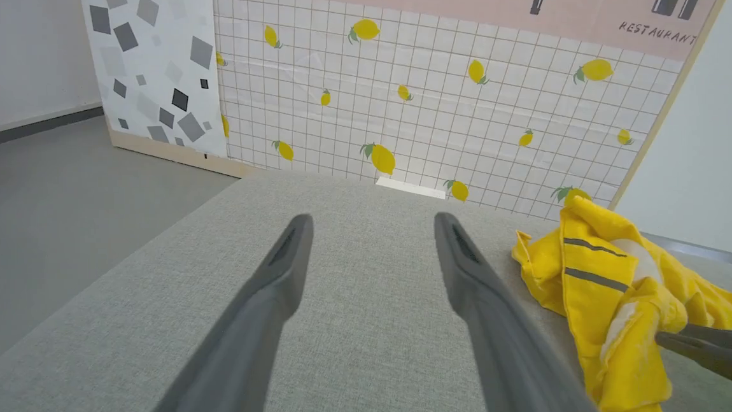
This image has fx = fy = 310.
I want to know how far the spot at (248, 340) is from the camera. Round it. 7 cm
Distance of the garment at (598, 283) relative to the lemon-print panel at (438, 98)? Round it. 71 cm
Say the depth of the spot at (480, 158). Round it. 91 cm
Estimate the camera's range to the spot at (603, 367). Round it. 20 cm
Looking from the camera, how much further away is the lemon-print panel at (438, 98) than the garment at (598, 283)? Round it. 61 cm
